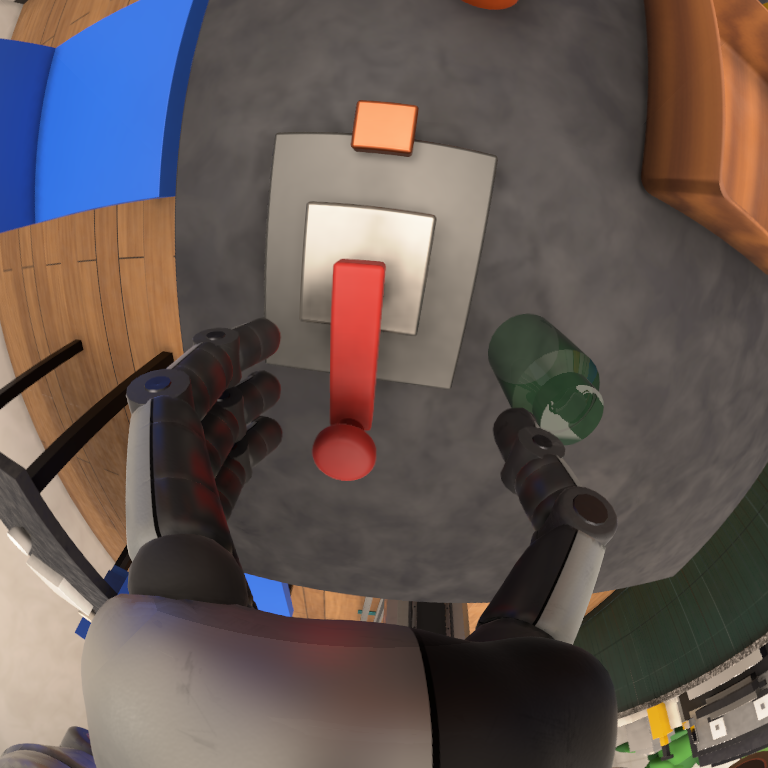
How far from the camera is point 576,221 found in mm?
155

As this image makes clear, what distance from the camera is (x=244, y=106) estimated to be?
13.3cm

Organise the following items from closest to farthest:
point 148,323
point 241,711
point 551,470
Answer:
point 241,711 → point 551,470 → point 148,323

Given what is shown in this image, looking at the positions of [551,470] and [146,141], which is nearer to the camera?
[551,470]

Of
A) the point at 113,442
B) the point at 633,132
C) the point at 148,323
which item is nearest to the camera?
the point at 633,132

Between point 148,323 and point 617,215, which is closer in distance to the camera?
point 617,215

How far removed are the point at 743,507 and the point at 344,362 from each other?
2.264m

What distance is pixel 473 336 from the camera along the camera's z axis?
0.194m

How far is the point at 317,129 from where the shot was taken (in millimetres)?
141

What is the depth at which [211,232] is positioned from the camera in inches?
6.69

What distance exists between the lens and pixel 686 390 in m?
0.199

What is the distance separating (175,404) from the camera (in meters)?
0.064

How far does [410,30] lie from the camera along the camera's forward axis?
0.355ft

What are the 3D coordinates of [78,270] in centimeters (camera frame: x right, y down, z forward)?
(-124.9, -46.4, 91.1)

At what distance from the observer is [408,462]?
0.798 feet

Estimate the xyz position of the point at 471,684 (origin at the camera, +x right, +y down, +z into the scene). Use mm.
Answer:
(9, 31, 24)

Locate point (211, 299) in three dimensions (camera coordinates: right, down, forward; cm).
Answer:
(-11.0, -5.4, 19.1)

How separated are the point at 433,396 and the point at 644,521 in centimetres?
30.9

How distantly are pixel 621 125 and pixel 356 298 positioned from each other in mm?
193

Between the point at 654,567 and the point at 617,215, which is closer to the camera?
the point at 617,215

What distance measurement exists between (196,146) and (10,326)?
7.379ft

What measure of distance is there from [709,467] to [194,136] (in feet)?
1.779

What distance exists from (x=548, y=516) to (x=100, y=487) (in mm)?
2504
